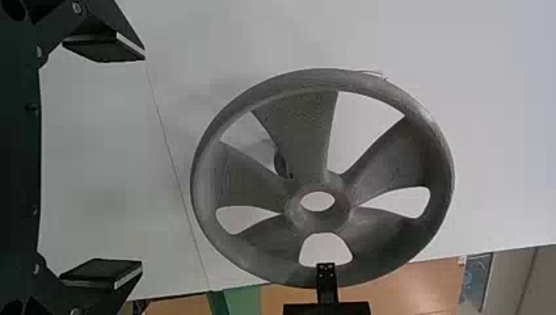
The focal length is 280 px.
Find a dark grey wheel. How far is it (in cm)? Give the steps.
Location: (405, 160)
Endpoints: (192, 178), (453, 178)
Span in the image = 453 - 192 = 261 px
Real span: about 26.7 cm
Distance from the camera = focal length * real span / span in the image = 280 * 26.7 / 261 = 28.6 cm
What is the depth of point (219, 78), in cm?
40.6
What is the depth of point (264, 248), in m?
0.380
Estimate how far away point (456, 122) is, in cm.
45.4
